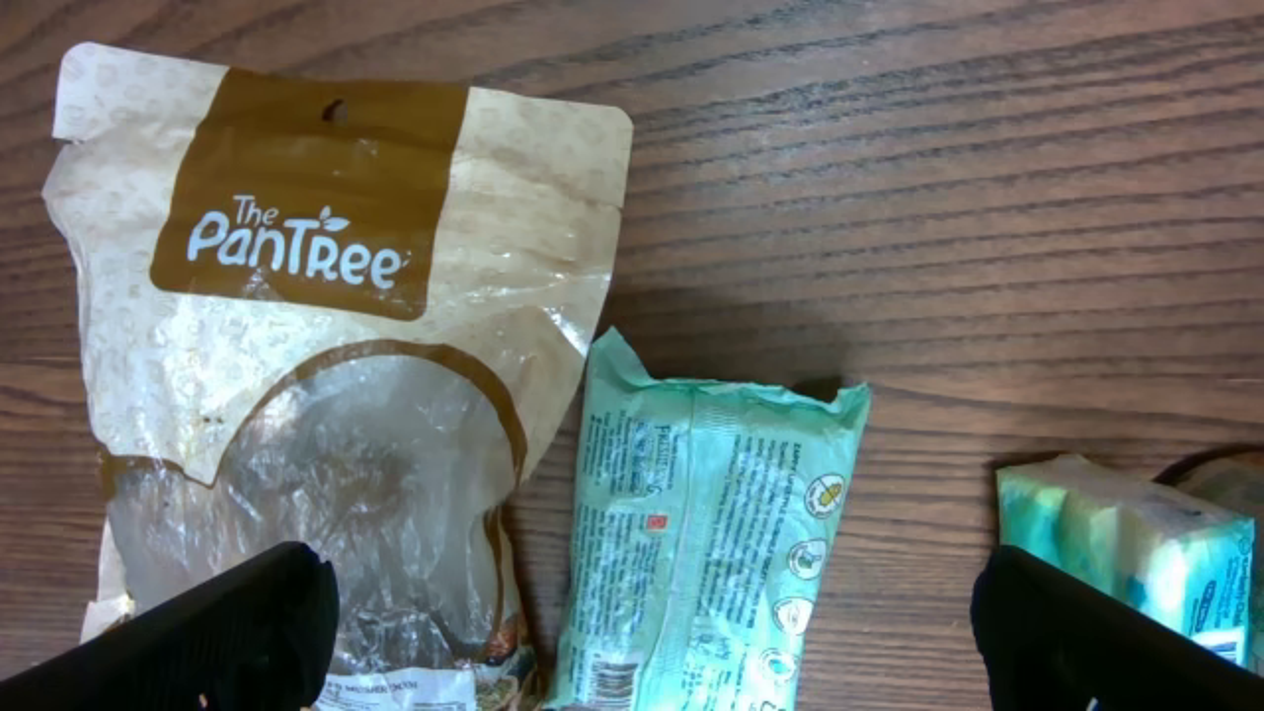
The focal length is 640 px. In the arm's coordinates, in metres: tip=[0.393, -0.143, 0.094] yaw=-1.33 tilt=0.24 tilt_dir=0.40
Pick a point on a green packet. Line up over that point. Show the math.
Green packet: at (717, 461)
Going straight down, the gripper lands at: (642, 427)
Offset right in the picture ≈ 0.020 m
Offset up in the picture ≈ -0.008 m
Picture right, in the arm's axes = (cos(yaw), sin(yaw)) = (cos(-1.33), sin(-1.33)) = (0.238, -0.971)
Picture up, in the arm's axes = (-sin(yaw), cos(yaw)) = (0.971, 0.238)
Move = offset right × picture right + offset up × picture up = 0.020 × (0.238, -0.971) + (-0.008) × (0.971, 0.238) = (-0.003, -0.021) m
Goal = tip + move = (0.393, -0.143) + (-0.003, -0.021) = (0.390, -0.164) m
Distance to move = √((-0.003)² + (-0.021)²) = 0.021 m
Lined up to begin with (within 0.02 m)? 0.021 ≥ 0.02, so no
